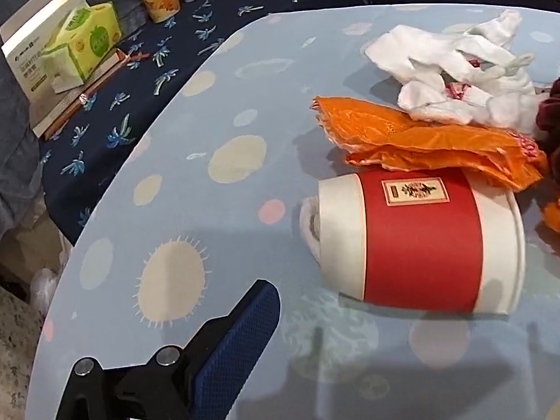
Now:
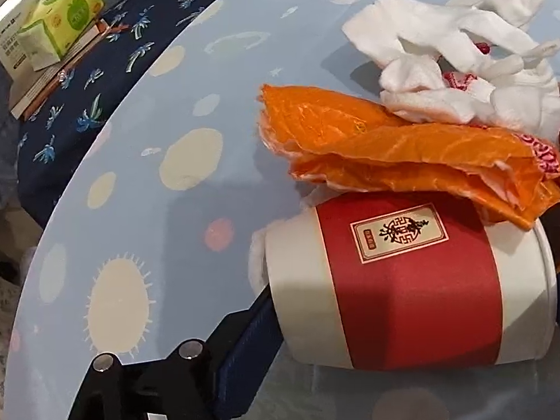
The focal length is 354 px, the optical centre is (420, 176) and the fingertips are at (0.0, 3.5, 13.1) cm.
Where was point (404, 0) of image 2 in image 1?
[411, 30]
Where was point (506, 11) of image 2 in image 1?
[491, 34]
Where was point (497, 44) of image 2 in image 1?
[485, 60]
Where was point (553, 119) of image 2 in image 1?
[530, 112]
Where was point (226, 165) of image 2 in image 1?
[271, 161]
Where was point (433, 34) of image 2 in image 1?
[435, 54]
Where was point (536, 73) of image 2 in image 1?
[515, 79]
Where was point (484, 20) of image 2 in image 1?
[474, 42]
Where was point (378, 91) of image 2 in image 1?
[396, 102]
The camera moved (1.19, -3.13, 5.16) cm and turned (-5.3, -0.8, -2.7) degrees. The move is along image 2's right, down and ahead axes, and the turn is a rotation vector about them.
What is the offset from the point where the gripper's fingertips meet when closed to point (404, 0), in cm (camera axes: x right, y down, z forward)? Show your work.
Same point in image 1: (411, 30)
Lens distortion: large, but it mostly cancels out here
With the camera's turn undone = (411, 30) rotated by (5.3, 0.8, 2.7) degrees = (424, -10)
Shift in x = 424 - 404 = 20 px
Pixels from centre = 424 - 420 = 4 px
Depth = (focal length * move right - pixels from centre * move ahead) / shift = (354 * 1.19 - 4 * 5.16) / 20 = (421.26 - 20.64) / 20 = 400.62 / 20 = 20.0 cm
Right of the camera ≈ -1.0 cm
Down from the camera ≈ -10.8 cm
Offset = (right, down, depth) - fingertips = (-1.0, -10.8, 20.0) - (0.0, 3.5, 13.1) = (-1.0, -14.3, 6.9) cm
Would closing now pinch that exact spot? no
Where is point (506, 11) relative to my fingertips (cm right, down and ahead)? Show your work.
Same point in image 1: (491, 34)
Lens distortion: too large to triangulate
Depth ≈ 18.8 cm
Right of the camera ≈ 5.1 cm
Down from the camera ≈ -9.7 cm
Offset = (right, down, depth) - fingertips = (5.1, -9.7, 18.8) - (0.0, 3.5, 13.1) = (5.1, -13.2, 5.7) cm
Would closing now pinch that exact spot? no
